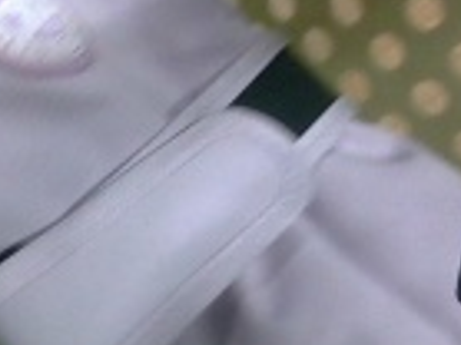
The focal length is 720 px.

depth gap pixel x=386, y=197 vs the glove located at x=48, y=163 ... 1.1 in
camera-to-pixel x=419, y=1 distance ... 6.8 in
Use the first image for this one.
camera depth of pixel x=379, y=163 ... 6.1 in
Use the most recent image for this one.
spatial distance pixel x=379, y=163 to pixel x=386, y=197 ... 0.3 in
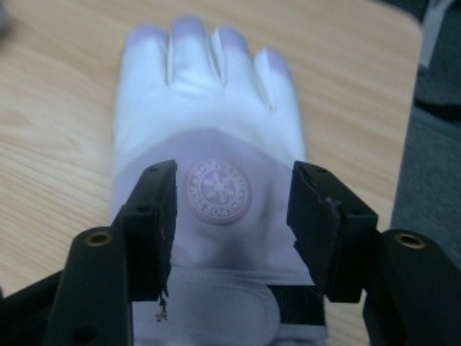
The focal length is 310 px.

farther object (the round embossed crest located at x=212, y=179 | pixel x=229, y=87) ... pixel x=229, y=87
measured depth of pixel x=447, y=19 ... 52.6 in
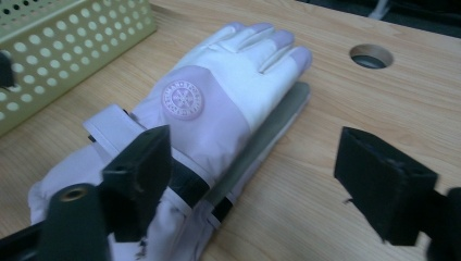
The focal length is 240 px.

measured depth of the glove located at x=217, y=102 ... 6.7 in
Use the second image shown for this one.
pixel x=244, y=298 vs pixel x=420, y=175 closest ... pixel x=244, y=298
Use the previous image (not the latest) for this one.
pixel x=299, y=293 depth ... 5.1 in
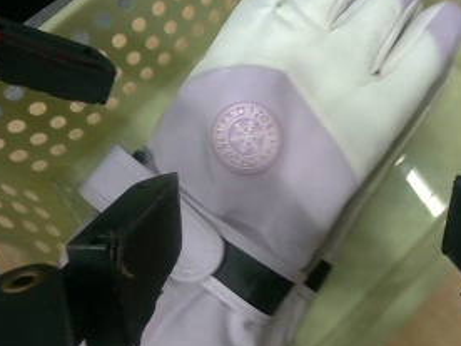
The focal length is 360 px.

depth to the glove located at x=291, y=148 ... 6.1 in
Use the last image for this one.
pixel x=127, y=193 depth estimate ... 3.4 in
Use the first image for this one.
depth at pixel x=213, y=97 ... 5.7 in
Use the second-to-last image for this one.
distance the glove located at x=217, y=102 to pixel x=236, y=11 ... 10.7 in
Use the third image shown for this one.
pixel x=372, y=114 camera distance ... 9.3 in
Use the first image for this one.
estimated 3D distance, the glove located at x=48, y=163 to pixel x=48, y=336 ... 1.3 in
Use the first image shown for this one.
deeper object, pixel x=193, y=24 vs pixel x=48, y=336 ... pixel x=193, y=24
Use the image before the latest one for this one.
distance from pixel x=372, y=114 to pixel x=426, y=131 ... 1.8 in
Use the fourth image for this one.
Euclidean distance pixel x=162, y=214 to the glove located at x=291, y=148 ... 3.3 in
